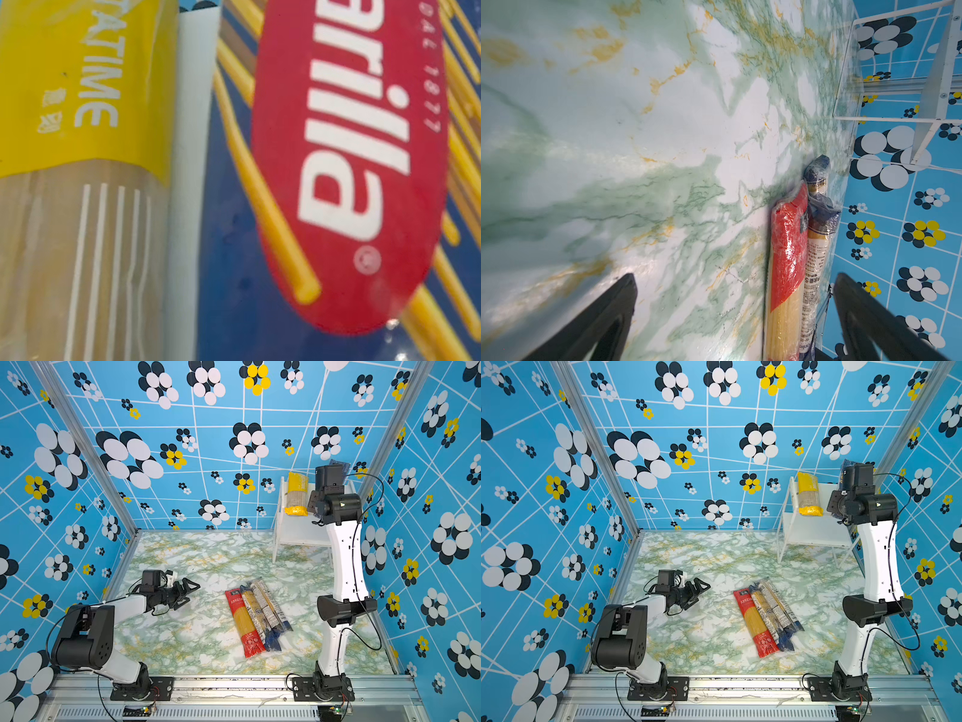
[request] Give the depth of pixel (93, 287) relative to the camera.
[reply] 6.3 in
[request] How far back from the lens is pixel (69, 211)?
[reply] 7.0 in
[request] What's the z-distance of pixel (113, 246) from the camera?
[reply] 6.7 in
